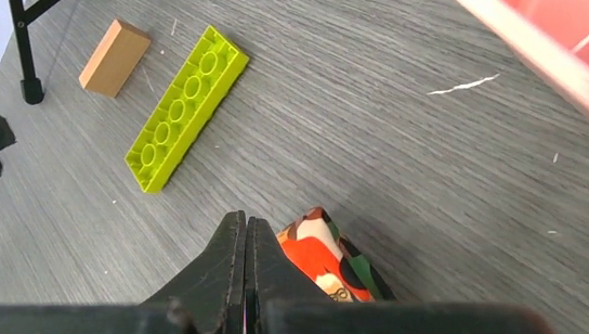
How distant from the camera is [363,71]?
210 millimetres

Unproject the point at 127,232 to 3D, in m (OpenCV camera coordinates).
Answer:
(-0.105, 0.041, 0.285)

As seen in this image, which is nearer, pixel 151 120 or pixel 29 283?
pixel 151 120

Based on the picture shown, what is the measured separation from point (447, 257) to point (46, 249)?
0.966 ft

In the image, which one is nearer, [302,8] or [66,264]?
[302,8]

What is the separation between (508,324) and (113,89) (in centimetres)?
31.7

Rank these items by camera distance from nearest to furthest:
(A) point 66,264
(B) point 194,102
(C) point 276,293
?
(C) point 276,293, (B) point 194,102, (A) point 66,264

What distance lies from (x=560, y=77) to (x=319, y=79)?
0.141 m

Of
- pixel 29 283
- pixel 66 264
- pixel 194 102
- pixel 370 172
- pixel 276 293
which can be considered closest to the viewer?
pixel 276 293

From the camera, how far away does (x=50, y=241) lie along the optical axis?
1.103ft

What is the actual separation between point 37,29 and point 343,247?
38.0cm

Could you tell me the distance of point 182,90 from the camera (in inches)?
10.40

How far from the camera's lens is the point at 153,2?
1.023 ft

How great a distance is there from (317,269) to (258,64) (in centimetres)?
12.2

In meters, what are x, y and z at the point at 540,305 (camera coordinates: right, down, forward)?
(0.080, 0.045, 0.158)

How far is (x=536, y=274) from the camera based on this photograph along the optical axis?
0.160 meters

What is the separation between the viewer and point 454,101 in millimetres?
186

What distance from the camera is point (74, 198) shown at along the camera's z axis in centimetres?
32.8

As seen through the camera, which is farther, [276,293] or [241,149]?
[241,149]

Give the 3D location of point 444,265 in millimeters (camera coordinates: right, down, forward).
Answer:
(55, 36, 177)

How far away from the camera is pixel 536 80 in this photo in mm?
171

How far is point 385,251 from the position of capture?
7.49 inches

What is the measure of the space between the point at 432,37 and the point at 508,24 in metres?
0.104
